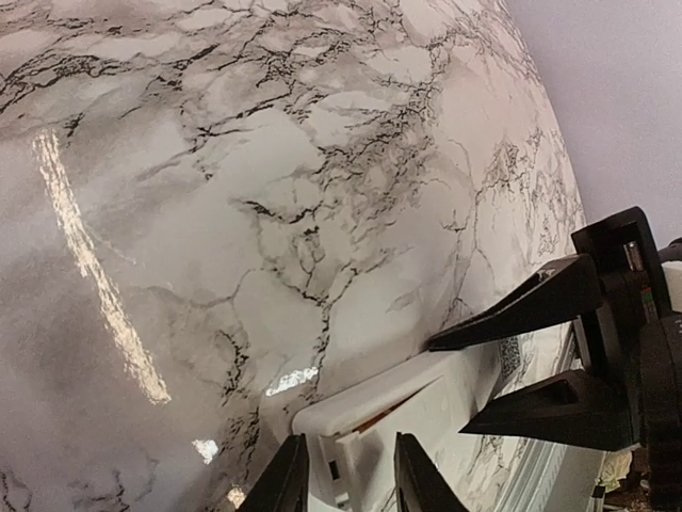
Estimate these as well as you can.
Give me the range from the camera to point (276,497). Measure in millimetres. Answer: Point (276,497) sits about 62 mm away.
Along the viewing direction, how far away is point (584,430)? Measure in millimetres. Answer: It's about 112 mm away.
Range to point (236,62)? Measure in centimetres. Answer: Approximately 11 cm.
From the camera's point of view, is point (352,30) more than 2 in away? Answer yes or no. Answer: yes
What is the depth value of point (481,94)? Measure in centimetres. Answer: Maybe 26 cm.
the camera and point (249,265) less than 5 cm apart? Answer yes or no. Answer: no
